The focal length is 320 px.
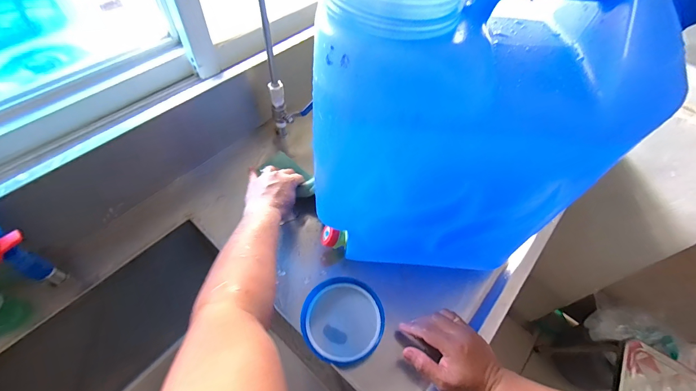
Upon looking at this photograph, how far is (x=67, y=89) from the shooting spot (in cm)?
55.1

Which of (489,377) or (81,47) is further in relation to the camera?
(81,47)

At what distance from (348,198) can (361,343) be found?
9.23 inches

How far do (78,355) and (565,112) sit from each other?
1134 millimetres

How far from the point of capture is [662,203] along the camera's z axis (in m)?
0.764

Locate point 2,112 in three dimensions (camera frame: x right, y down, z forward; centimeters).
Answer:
(-53.4, -12.9, 49.7)

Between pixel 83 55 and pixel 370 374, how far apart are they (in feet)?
2.623

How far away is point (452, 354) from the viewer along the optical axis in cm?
41.6

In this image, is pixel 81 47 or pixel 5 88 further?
pixel 81 47

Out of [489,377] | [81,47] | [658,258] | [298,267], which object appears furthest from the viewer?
[658,258]

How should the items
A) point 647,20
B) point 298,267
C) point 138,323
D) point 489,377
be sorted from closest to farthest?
point 647,20
point 489,377
point 298,267
point 138,323

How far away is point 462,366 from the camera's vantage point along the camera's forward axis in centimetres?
41.0

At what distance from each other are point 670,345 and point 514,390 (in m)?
1.099

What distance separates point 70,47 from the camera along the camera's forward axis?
0.629 meters

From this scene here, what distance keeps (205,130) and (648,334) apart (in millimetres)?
1445

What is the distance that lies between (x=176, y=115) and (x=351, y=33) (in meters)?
0.554

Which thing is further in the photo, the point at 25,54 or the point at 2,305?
the point at 25,54

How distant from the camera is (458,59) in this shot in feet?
0.824

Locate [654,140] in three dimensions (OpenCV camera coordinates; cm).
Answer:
(67.0, -12.1, 70.4)

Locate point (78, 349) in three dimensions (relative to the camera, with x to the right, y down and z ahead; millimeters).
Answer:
(-689, 392, 822)

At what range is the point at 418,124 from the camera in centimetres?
27.6

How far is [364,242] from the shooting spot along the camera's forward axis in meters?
0.463

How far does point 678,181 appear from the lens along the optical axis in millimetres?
718
